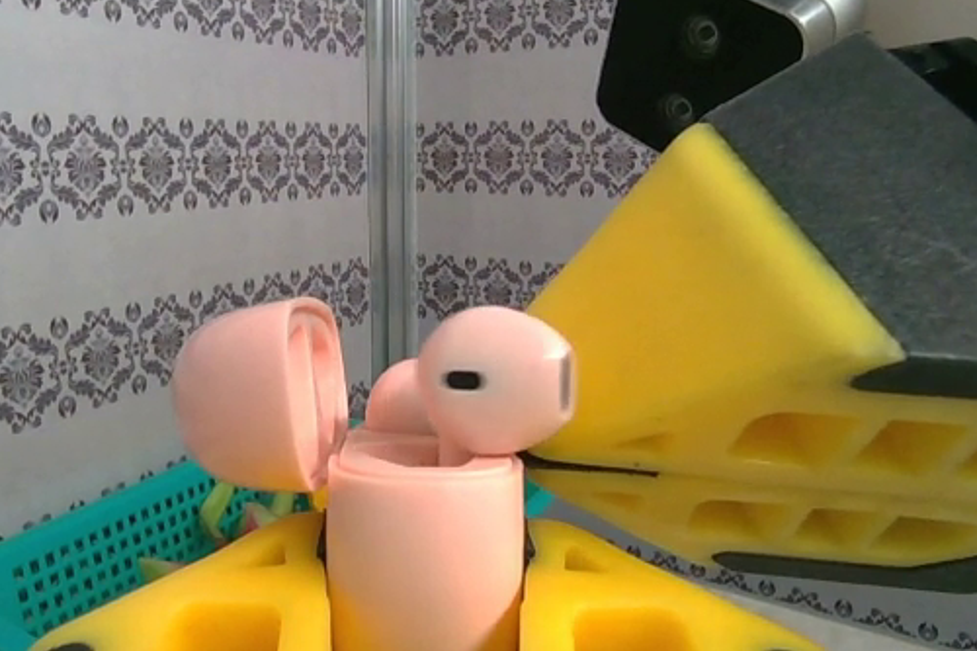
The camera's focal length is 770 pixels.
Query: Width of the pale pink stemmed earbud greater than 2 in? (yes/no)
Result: no
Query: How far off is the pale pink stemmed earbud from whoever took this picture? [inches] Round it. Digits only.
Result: 3
